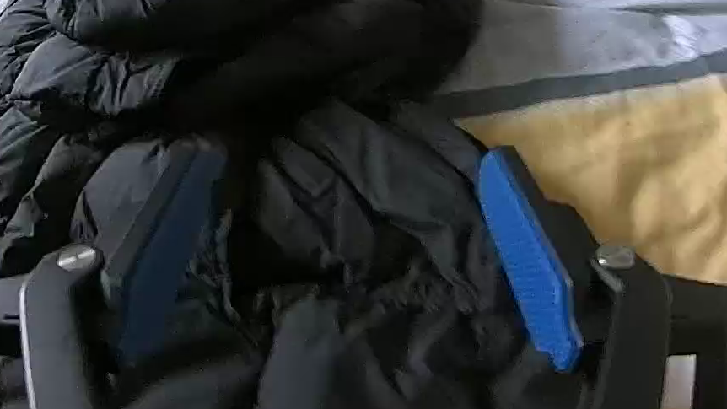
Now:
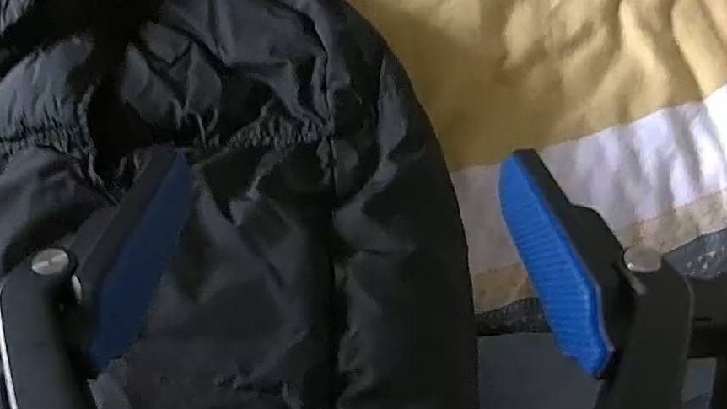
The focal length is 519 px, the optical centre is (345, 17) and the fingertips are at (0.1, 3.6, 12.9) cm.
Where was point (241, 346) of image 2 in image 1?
out of view
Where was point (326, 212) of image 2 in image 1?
[485, 389]
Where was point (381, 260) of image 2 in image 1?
out of view
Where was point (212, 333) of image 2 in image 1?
out of view
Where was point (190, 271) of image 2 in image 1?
out of view
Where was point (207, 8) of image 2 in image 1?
[357, 143]
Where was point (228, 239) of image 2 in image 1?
out of view
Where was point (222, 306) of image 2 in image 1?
out of view
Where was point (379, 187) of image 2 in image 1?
[531, 365]
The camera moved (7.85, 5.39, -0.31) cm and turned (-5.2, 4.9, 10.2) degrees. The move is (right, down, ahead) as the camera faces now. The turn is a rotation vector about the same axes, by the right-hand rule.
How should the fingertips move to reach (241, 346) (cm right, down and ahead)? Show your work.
Same point in image 1: out of view, so can't triangulate
Depth ≈ 14.7 cm
Right of the camera ≈ -3.5 cm
Down from the camera ≈ 11.1 cm
From the fingertips = (right, down, depth) − fingertips = (-3.5, 11.1, 14.7) − (0.1, 3.6, 12.9) = (-3.6, 7.5, 1.8) cm
Between the fingers? no
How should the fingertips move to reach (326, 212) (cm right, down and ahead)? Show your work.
Same point in image 1: (485, 389)
Lens distortion: too large to triangulate
Depth ≈ 20.0 cm
Right of the camera ≈ -0.8 cm
Down from the camera ≈ 7.9 cm
From the fingertips = (right, down, depth) − fingertips = (-0.8, 7.9, 20.0) − (0.1, 3.6, 12.9) = (-0.9, 4.3, 7.1) cm
Between the fingers? no
